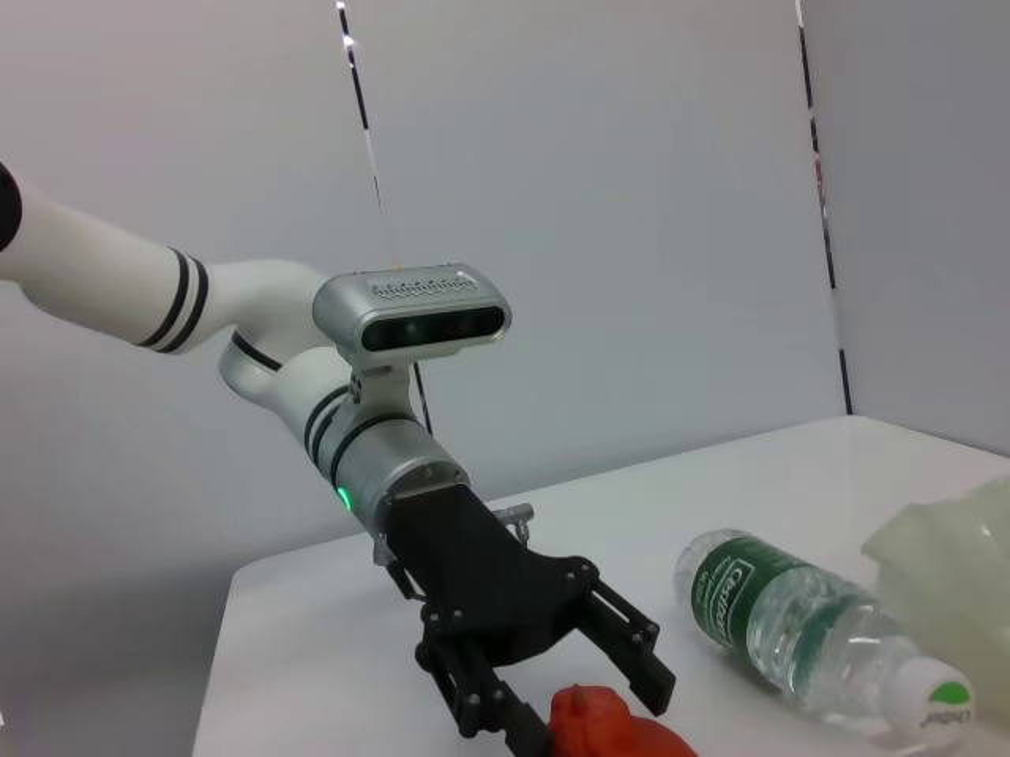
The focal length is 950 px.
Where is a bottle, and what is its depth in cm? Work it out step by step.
Position in the image: (805, 626)
Endpoints: (787, 693), (862, 589)
Size in pixels = √((862 − 787)² + (693 − 589)²) = 128 px
True size ≈ 5.9 cm
Distance from the camera = focal length × true size / size in pixels = 950 × 5.9 / 128 = 43.8 cm
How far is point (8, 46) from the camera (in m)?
0.766
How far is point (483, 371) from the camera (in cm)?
88.5
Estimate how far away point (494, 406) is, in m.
0.892
